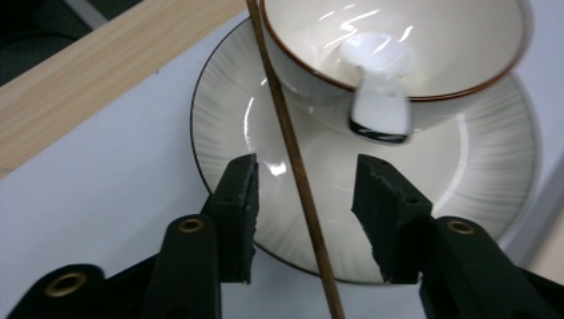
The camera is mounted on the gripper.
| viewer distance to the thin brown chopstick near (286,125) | 180 mm |
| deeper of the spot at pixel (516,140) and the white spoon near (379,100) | The spot at pixel (516,140) |
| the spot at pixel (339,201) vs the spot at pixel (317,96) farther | The spot at pixel (339,201) |
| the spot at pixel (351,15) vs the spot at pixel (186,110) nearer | The spot at pixel (351,15) |
